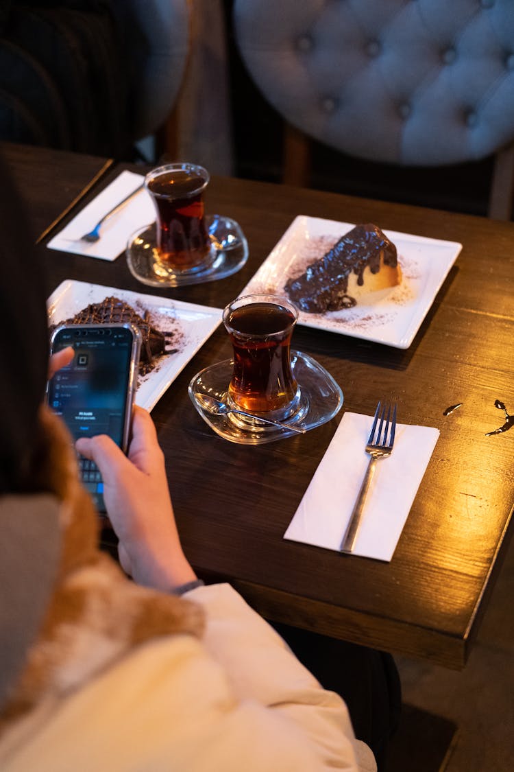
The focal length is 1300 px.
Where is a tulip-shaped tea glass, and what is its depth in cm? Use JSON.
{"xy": [262, 355], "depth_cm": 109.8}
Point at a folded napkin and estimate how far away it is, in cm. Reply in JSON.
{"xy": [348, 480], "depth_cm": 105.4}
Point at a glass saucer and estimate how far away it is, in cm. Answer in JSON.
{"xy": [253, 428], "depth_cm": 111.2}
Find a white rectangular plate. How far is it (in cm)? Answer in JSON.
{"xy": [373, 307], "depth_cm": 123.2}
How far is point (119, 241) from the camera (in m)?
1.36
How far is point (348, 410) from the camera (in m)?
1.12
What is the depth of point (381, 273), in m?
1.24
